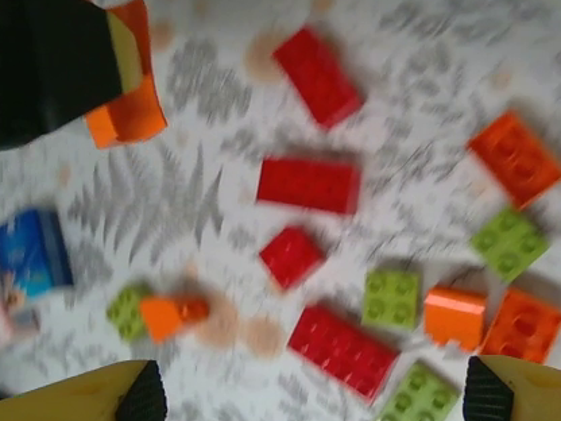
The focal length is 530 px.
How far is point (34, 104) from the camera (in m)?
0.198
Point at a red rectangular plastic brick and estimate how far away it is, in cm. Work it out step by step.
Pixel: (327, 340)
Edges: (298, 324), (385, 378)
Size in pixels = √((385 − 298)² + (378 − 324)²) = 102 px
Actual size ≈ 6.1 cm
Distance = focal length × actual size / size in pixels = 530 × 6.1 / 102 = 31.7 cm
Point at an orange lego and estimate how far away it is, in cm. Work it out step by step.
Pixel: (507, 147)
Edges: (490, 124), (543, 192)
Size in pixels = √((543 − 490)² + (192 − 124)²) = 86 px
Actual size ≈ 4.7 cm
Distance = focal length × actual size / size in pixels = 530 × 4.7 / 86 = 29.0 cm
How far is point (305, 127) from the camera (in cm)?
36.5
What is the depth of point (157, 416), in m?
0.090
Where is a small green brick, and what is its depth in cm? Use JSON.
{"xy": [422, 401], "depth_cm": 30.7}
